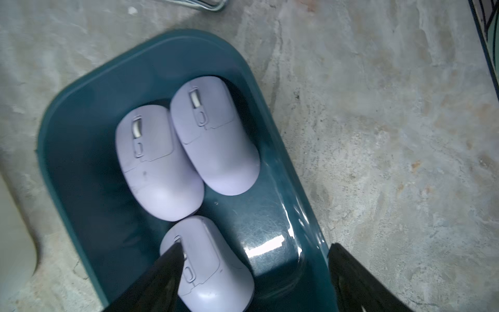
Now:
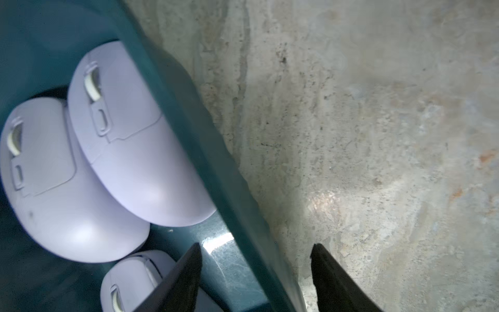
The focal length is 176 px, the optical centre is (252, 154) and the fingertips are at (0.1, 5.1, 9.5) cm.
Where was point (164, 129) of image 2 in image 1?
[237, 125]
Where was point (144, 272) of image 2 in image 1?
[202, 227]
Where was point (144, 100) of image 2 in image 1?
[226, 108]
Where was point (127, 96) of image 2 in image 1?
[217, 106]
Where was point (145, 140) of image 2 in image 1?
[224, 130]
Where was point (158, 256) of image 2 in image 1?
[207, 220]
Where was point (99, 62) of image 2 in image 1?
[198, 86]
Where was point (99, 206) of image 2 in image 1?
[180, 176]
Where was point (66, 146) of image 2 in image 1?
[169, 133]
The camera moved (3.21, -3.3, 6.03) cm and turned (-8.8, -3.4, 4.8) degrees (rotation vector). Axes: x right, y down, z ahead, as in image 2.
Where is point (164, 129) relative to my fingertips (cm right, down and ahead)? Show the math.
Match in image 1: (237, 125)
Lens distortion: small
With the camera's turn undone = (237, 125) rotated by (8.8, 3.4, -4.8) degrees = (244, 97)
Parallax in x = 244 - 164 = 80 px
Pixels from centre = 244 - 252 = -8 px
Depth = (focal length * move right - pixels from centre * move ahead) / parallax = (176 * 3.21 - (-8) * 6.03) / 80 = (564.96 - (-48.24)) / 80 = 613.2 / 80 = 7.7 cm
Right of the camera = (x - centre x) * depth / focal length = (164 - 252) * 7.7 / 176 = -3.9 cm
Down from the camera = (y - centre y) * depth / focal length = (129 - 154) * 7.7 / 176 = -1.1 cm
Offset = (right, down, depth) - fingertips = (-3.9, -1.1, 7.7) - (0.1, 5.1, 9.5) = (-4.0, -6.2, -1.8) cm
If I closed now, would that point be between the fingertips? no
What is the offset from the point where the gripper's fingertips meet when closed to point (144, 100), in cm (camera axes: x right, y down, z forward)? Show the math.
Match in image 1: (226, 108)
Lens distortion: small
With the camera's turn undone = (226, 108) rotated by (8.8, 3.4, -4.8) degrees = (230, 80)
Parallax in x = 230 - 144 = 86 px
Pixels from centre = 230 - 252 = -22 px
Depth = (focal length * move right - pixels from centre * move ahead) / parallax = (176 * 3.21 - (-22) * 6.03) / 86 = (564.96 - (-132.66)) / 86 = 697.62 / 86 = 8.1 cm
Right of the camera = (x - centre x) * depth / focal length = (144 - 252) * 8.1 / 176 = -5.0 cm
Down from the camera = (y - centre y) * depth / focal length = (100 - 154) * 8.1 / 176 = -2.5 cm
Offset = (right, down, depth) - fingertips = (-5.0, -2.5, 8.1) - (0.1, 5.1, 9.5) = (-5.1, -7.6, -1.4) cm
If I closed now, would that point be between the fingertips? no
